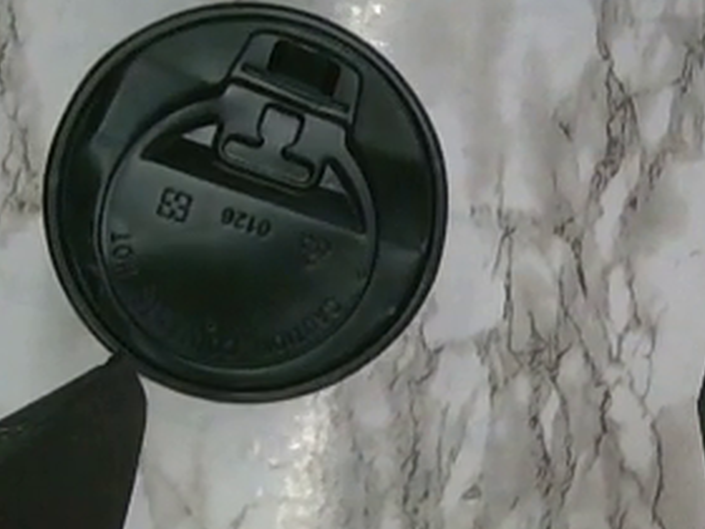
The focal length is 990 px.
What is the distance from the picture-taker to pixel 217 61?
209mm

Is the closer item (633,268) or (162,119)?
(162,119)

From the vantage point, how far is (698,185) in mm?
352

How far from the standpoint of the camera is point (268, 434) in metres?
0.339

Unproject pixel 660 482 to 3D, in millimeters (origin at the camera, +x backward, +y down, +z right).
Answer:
(-357, 81, 114)

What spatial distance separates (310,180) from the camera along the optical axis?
21.8cm

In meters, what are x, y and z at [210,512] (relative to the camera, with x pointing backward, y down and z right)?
(-0.338, 0.083, -0.047)

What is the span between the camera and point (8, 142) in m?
0.324

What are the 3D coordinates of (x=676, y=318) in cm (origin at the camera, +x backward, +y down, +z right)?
(-35.4, 2.0, 11.9)

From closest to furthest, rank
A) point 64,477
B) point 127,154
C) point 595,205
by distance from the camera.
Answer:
point 64,477 < point 127,154 < point 595,205

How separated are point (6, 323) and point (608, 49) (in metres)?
0.222

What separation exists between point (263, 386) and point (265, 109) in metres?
0.061

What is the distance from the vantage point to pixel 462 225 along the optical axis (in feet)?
1.122

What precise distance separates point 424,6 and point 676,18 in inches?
3.65

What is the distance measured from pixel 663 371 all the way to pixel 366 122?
19.1 centimetres

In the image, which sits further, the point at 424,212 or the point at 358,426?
the point at 358,426

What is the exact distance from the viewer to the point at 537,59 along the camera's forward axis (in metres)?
0.341

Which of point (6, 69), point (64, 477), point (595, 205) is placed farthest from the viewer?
point (595, 205)

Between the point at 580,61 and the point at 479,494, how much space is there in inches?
6.20

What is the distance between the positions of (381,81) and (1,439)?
0.127 m

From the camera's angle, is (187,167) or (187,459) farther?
(187,459)

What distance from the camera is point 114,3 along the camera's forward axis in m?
0.324

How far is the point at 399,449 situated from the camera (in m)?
0.345
